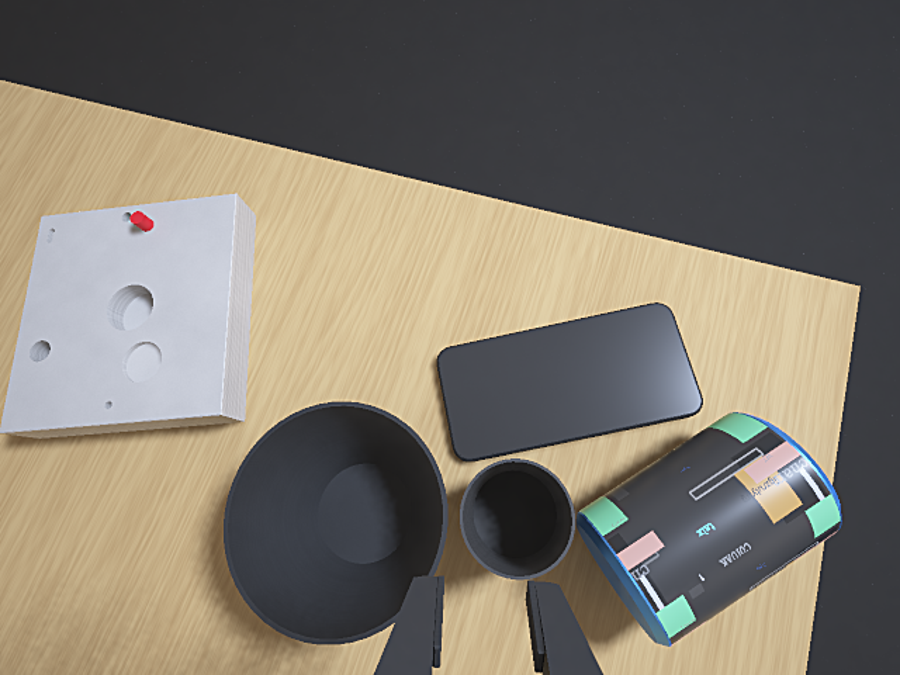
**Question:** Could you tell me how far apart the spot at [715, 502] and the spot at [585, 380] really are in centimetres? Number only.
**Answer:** 11

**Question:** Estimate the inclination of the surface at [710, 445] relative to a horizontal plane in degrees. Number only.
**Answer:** 58

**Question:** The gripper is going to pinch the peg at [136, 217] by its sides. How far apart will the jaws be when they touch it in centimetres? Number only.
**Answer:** 1

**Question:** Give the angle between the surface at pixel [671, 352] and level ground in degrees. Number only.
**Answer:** 0

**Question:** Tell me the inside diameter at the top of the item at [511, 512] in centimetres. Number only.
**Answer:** 5

